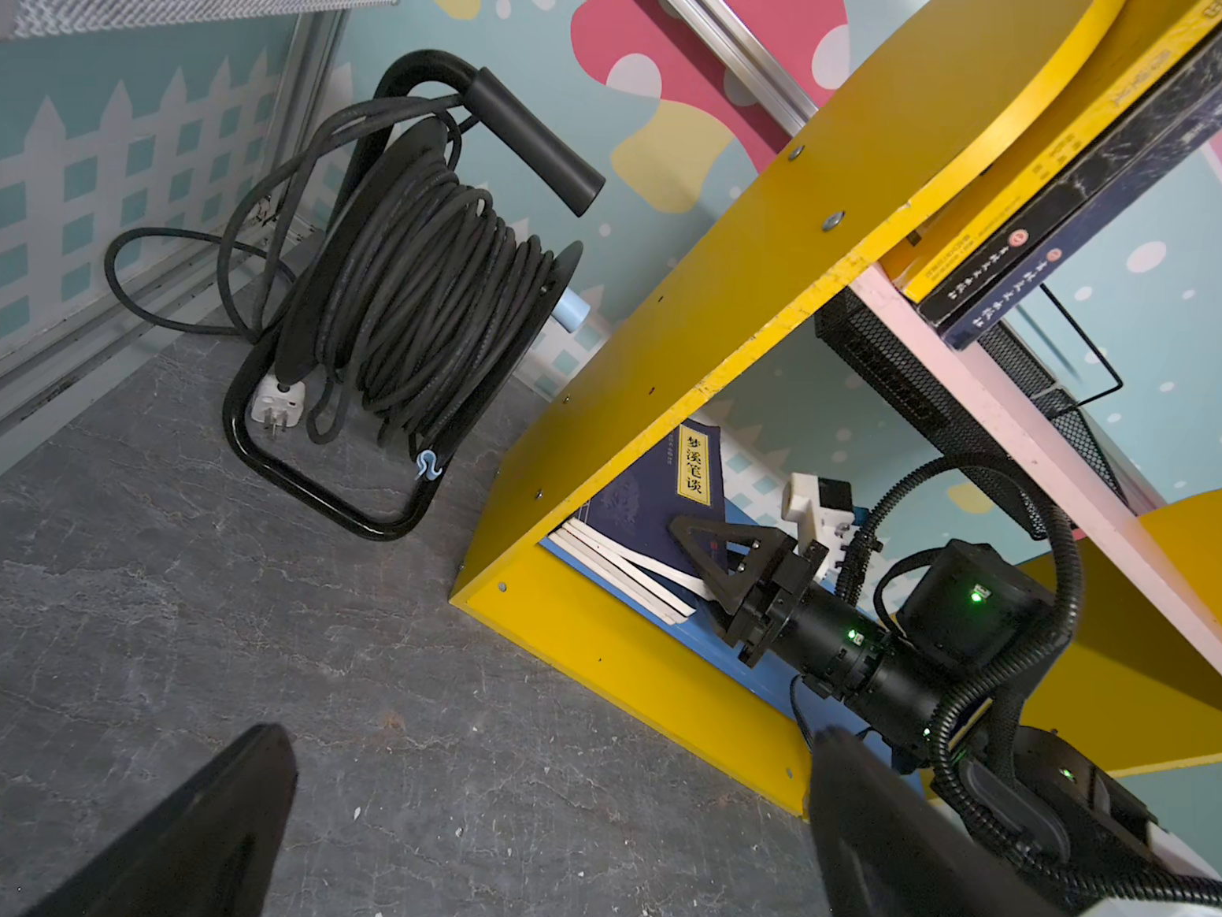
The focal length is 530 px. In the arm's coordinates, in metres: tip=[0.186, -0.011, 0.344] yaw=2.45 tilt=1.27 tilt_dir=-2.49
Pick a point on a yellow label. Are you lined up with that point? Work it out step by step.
Yellow label: pixel (690, 441)
Spot straight below the gripper: (201, 897)
Error right in the image ≈ 0.249 m
Error up in the image ≈ 0.304 m
Image right, in the arm's axes = (cos(yaw), sin(yaw)) = (cos(2.45), sin(2.45)) = (-0.770, 0.638)
Image up, in the arm's axes = (-sin(yaw), cos(yaw)) = (-0.638, -0.770)
Move = error right * image right + error up * image up = 0.249 * (-0.770, 0.638) + 0.304 * (-0.638, -0.770) = (-0.386, -0.075) m
Target = tip + move = (0.186, -0.011) + (-0.386, -0.075) = (-0.200, -0.086) m
Distance to move = sqrt((-0.386)^2 + (-0.075)^2) = 0.393 m
Lined up (within 0.02 m)? 0.393 >= 0.02, so no
